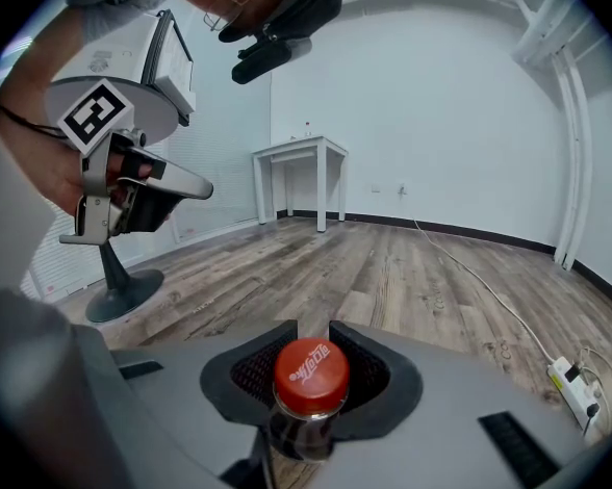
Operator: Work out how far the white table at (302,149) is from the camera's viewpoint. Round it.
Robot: 1.2 m.
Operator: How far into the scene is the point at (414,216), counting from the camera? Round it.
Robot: 1.3 m.
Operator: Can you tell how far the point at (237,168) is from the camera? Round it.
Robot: 1.4 m.
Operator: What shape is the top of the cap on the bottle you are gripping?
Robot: The top of the cap is round.
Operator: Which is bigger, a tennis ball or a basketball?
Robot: A basketball
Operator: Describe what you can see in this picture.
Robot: A gripper holds a bottle with a red cap in a room with a wood-look floor and pale walls, with a white table at the back, a power strip on the right, and a person's hand holding a device with a black-and-white marker on the left.
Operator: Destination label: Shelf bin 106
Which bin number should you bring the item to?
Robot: You should bring it to shelf bin 106.
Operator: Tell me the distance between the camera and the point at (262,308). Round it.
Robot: 0.5 m.
